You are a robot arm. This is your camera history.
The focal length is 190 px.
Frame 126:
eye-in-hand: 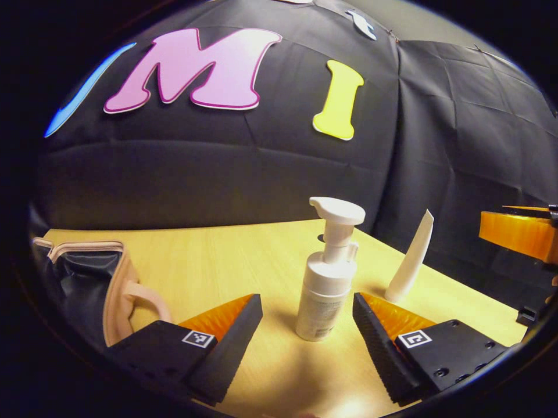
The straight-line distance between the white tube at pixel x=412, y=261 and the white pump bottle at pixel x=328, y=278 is 17.2 centimetres.
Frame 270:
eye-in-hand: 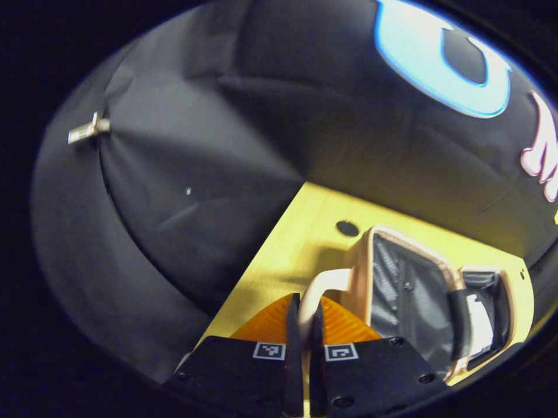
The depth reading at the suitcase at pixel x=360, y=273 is 16.8 centimetres.
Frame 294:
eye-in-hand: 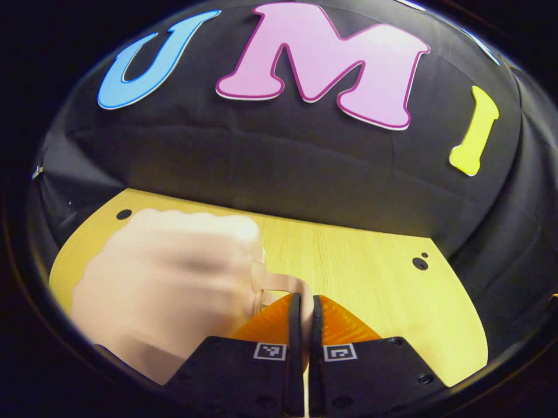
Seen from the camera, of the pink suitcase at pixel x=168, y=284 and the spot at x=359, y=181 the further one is the spot at x=359, y=181.
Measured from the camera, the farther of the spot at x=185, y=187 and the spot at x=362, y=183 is the spot at x=185, y=187.
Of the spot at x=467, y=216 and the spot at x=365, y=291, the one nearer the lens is the spot at x=365, y=291.
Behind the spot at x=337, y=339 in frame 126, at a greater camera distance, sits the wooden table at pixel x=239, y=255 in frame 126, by 19.2 centimetres.
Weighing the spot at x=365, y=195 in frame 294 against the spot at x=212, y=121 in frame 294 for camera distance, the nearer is the spot at x=212, y=121 in frame 294.
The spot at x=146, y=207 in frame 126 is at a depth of 37.5 centimetres.
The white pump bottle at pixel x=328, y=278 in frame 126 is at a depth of 12.8 centimetres.
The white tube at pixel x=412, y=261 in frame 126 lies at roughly 20.5 centimetres from the camera.
